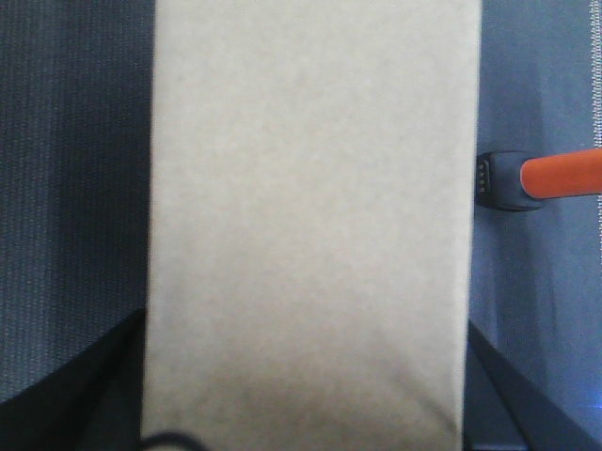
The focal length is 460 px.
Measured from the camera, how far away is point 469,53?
7.3 centimetres

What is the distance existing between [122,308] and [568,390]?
420 millimetres

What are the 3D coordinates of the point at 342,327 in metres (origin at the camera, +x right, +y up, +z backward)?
(0.008, -0.018, -0.071)

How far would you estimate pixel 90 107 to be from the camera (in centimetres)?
22.5

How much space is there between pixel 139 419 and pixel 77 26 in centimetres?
20.8

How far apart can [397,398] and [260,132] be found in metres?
0.045

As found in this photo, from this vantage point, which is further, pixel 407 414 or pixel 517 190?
pixel 517 190

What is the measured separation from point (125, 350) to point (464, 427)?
0.188 feet

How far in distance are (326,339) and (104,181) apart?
186 millimetres

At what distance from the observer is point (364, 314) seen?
71 millimetres

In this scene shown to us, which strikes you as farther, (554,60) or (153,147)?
(554,60)

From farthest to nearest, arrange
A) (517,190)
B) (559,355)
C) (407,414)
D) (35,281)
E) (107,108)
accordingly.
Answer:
1. (559,355)
2. (517,190)
3. (107,108)
4. (35,281)
5. (407,414)

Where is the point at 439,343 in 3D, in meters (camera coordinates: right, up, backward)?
(0.022, -0.021, -0.071)

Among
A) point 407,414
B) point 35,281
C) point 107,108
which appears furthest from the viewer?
point 107,108

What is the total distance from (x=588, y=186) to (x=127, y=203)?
32.1 cm

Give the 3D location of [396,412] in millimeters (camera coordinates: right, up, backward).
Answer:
(15, -30, -69)

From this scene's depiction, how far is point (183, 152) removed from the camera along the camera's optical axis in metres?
0.073

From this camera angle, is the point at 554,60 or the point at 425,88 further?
the point at 554,60

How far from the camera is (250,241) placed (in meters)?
0.073

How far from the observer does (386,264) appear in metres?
0.072

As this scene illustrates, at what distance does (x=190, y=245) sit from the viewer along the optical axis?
0.072 metres

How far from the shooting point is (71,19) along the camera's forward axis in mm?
223

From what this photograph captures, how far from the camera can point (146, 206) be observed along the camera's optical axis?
23.4 centimetres
